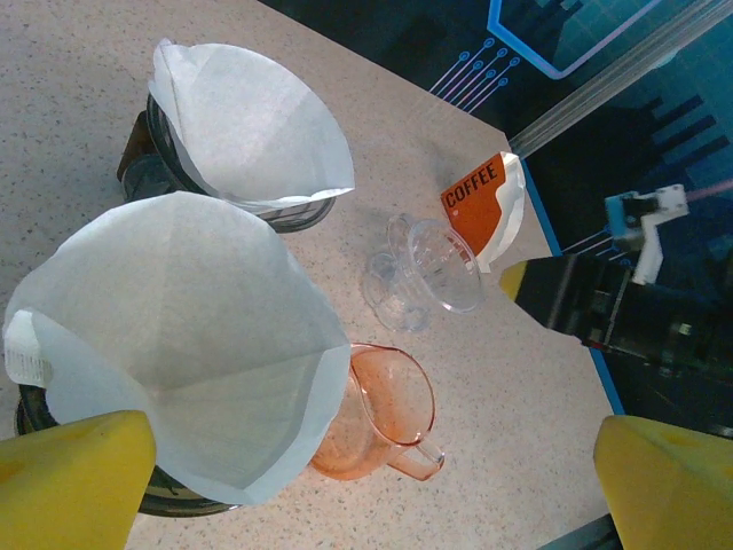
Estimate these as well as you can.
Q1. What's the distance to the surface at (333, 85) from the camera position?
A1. 24.3 in

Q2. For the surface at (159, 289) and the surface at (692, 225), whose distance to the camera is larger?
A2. the surface at (692, 225)

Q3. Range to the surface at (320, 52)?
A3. 24.9 in

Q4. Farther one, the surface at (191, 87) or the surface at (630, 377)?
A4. the surface at (630, 377)

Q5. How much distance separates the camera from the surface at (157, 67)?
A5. 7.7 in

